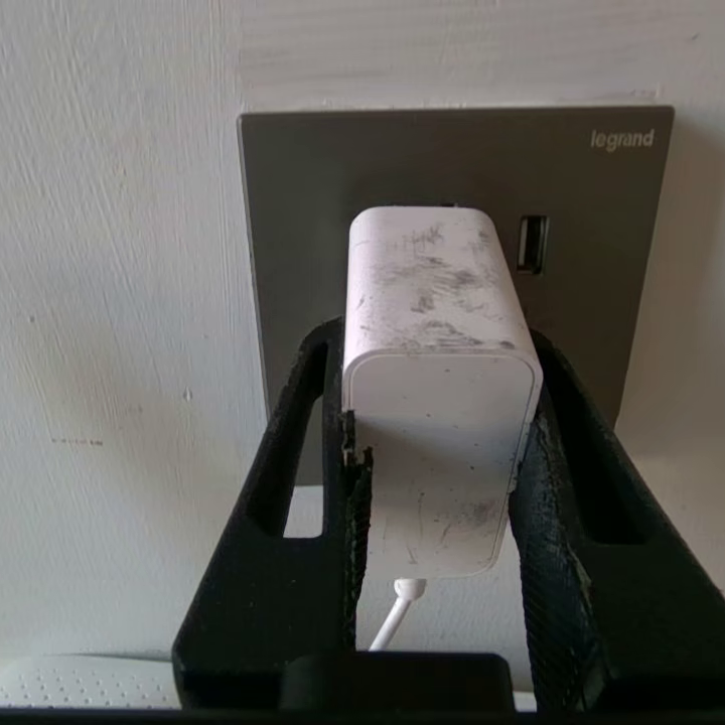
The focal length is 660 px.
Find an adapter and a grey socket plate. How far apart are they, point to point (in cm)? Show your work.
Adapter: pixel (439, 389), depth ≈ 10.1 cm
Grey socket plate: pixel (455, 161), depth ≈ 13.9 cm
Offset in the image plane ≈ 4.8 cm
Depth offset = 13.9 − 10.1 = 3.8 cm
Straight-line distance = √(offset in the image plane² + depth offset²) = √(4.8² + 3.8²) = 6.1 cm
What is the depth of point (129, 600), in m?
0.194
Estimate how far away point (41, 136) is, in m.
0.141
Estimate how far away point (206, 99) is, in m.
0.139
